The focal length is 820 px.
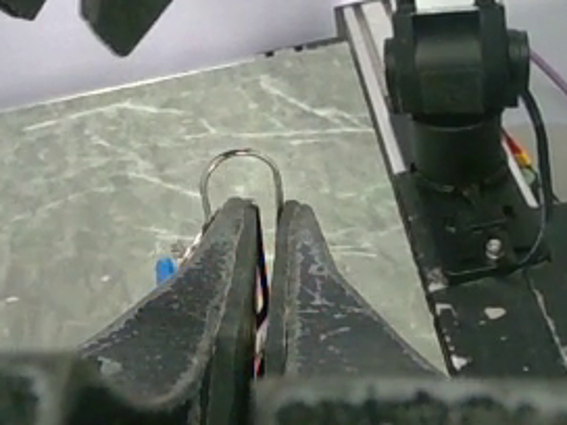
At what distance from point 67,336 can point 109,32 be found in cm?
42.5

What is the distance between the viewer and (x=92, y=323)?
551 mm

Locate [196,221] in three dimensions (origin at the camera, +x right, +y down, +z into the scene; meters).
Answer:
(-0.064, 0.006, 0.609)

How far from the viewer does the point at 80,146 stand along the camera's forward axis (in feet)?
2.338

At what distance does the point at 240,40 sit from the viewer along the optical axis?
82.3 centimetres

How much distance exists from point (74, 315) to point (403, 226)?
23.1cm

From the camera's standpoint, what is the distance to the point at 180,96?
2.446 ft

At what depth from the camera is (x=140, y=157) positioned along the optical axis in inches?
26.98

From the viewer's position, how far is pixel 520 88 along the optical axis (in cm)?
49.4

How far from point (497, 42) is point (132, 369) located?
428 millimetres

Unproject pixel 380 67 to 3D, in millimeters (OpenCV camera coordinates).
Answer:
(87, -130, 719)

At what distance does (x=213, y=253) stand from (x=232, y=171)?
0.532 metres

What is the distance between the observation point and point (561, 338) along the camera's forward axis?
18.41 inches

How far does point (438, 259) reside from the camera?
530 millimetres

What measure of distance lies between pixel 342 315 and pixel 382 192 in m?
0.504

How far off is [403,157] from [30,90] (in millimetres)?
424

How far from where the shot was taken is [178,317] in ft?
0.308

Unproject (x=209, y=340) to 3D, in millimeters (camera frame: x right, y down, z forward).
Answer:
(-8, 13, 88)
